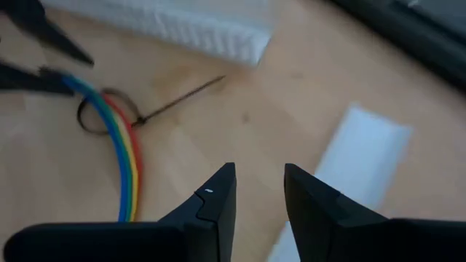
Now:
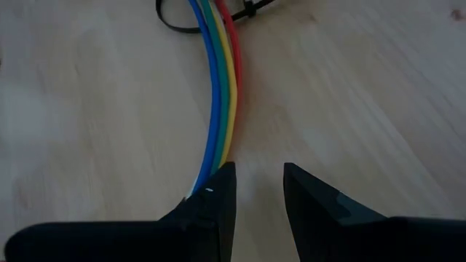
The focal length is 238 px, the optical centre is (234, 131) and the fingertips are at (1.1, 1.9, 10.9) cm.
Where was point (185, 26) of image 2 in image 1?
[98, 130]
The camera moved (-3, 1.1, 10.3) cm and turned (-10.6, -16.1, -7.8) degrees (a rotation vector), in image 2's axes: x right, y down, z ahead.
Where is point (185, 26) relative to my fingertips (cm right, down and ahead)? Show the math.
Match in image 1: (98, 130)
Lens distortion: small
With the camera's turn undone = (98, 130) rotated by (10.6, 16.1, 7.8) degrees = (178, 75)
Disparity in y = 75 - 26 = 49 px
Pixels from centre = 75 - 131 = -56 px
Depth = (focal length * move down - pixels from centre * move ahead) / disparity = (238 * 1.1 - (-56) * 10.3) / 49 = (261.8 - (-576.8)) / 49 = 838.6 / 49 = 17.1 cm
Right of the camera = (x - centre x) * depth / focal length = (185 - 234) * 17.1 / 238 = -3.5 cm
Down from the camera = (y - centre y) * depth / focal length = (26 - 131) * 17.1 / 238 = -7.5 cm
Offset = (right, down, depth) - fingertips = (-3.5, -7.5, 17.1) - (1.1, 1.9, 10.9) = (-4.6, -9.4, 6.2) cm
Between the fingers? no
